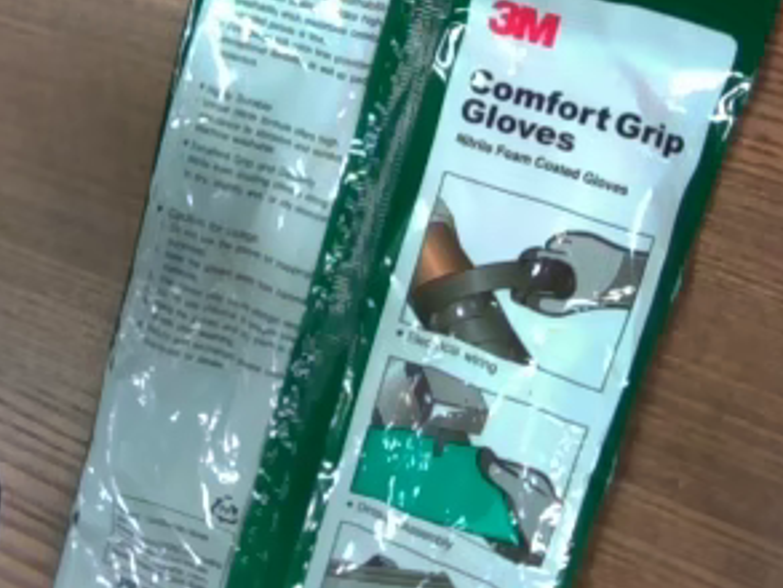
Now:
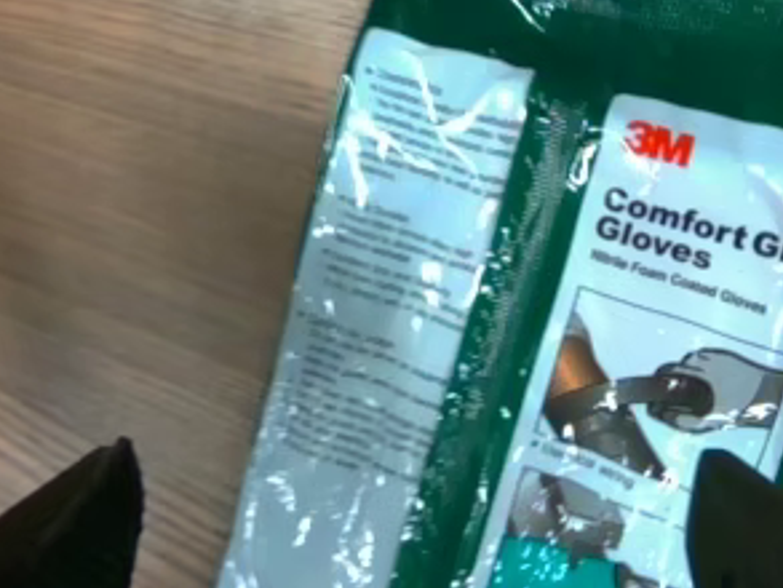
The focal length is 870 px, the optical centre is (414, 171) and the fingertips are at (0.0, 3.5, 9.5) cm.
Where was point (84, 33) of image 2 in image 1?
out of view
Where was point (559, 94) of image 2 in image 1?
out of view
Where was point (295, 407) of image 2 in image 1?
[155, 306]
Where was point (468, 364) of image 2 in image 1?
[333, 255]
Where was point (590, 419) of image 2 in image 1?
[455, 306]
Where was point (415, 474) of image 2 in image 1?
[280, 369]
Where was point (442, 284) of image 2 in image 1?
[306, 174]
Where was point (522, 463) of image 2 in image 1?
[387, 353]
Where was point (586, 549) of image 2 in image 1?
[451, 435]
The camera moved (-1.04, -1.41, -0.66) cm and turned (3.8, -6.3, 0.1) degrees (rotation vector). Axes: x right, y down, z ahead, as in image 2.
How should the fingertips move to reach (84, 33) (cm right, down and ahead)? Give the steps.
In image 1: out of view, so can't triangulate
Depth ≈ 28.8 cm
Right of the camera = (x - centre x) · depth / focal length = (84 - 414) · 28.8 / 870 = -10.9 cm
Down from the camera = (y - centre y) · depth / focal length = (33 - 171) · 28.8 / 870 = -4.6 cm
From the fingertips = (right, down, depth) - fingertips = (-10.9, -4.6, 28.8) - (0.0, 3.5, 9.5) = (-10.9, -8.1, 19.3) cm
Between the fingers? no
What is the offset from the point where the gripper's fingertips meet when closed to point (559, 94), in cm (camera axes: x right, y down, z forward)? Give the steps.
In image 1: out of view, so can't triangulate
Depth ≈ 21.8 cm
Right of the camera = (x - centre x) · depth / focal length = (559 - 414) · 21.8 / 870 = 3.6 cm
Down from the camera = (y - centre y) · depth / focal length = (94 - 171) · 21.8 / 870 = -1.9 cm
From the fingertips = (right, down, depth) - fingertips = (3.6, -1.9, 21.8) - (0.0, 3.5, 9.5) = (3.6, -5.4, 12.3) cm
Between the fingers? no
